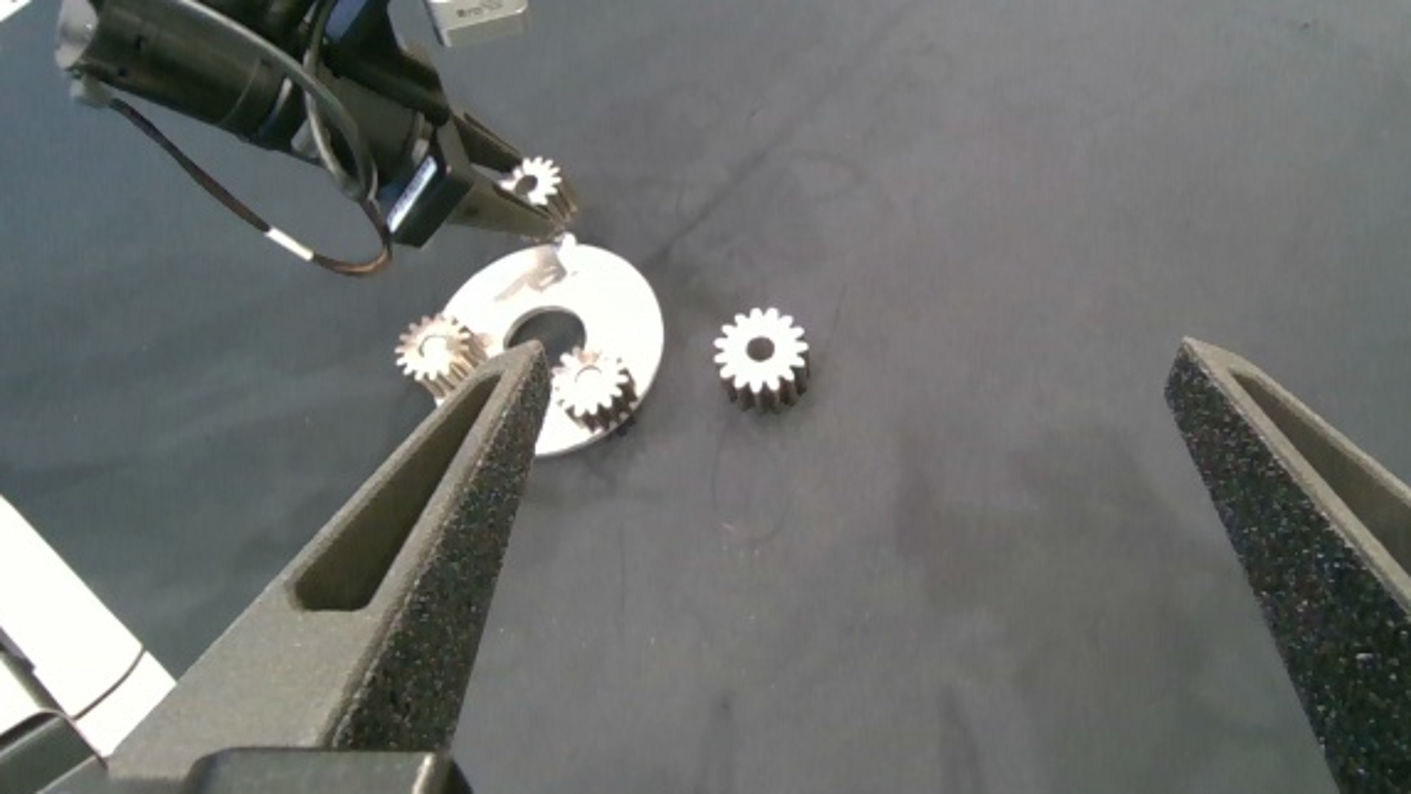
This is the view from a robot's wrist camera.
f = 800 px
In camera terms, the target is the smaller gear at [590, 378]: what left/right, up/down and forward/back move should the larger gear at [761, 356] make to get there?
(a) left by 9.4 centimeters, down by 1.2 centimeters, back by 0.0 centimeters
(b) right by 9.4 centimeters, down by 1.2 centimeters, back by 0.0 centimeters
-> a
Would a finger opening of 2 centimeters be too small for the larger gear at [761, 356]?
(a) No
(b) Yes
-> b
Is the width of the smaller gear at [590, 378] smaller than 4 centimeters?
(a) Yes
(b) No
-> b
